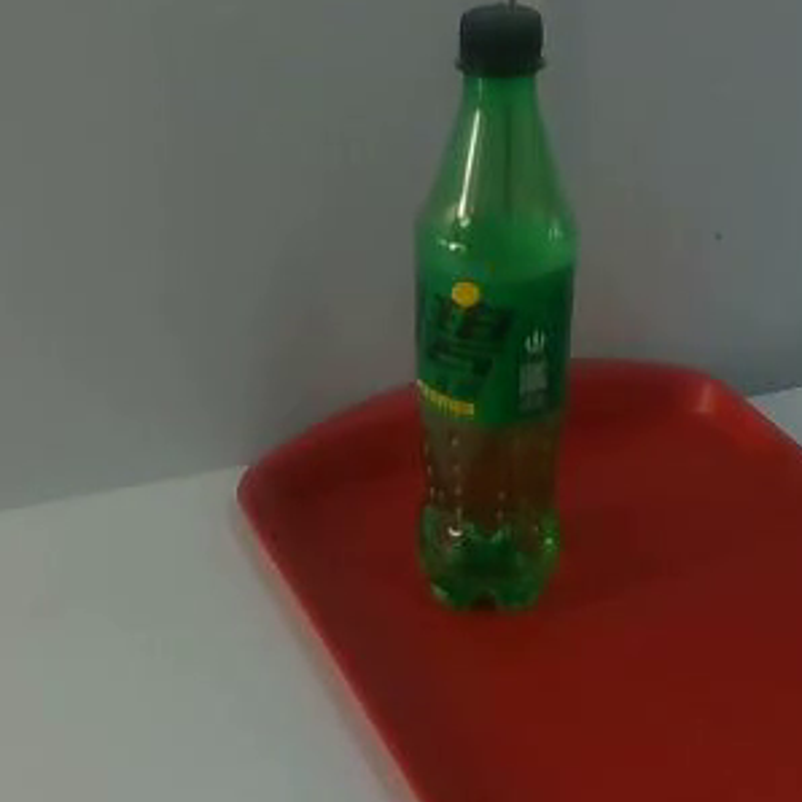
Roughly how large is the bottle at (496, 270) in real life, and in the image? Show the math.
True span ≈ 23.5 cm
Edge pixels: (496, 6), (496, 606)
Span in the image = 606 - 6 = 600 px
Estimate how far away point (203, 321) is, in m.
0.722
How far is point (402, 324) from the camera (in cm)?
75.6
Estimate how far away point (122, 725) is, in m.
0.634
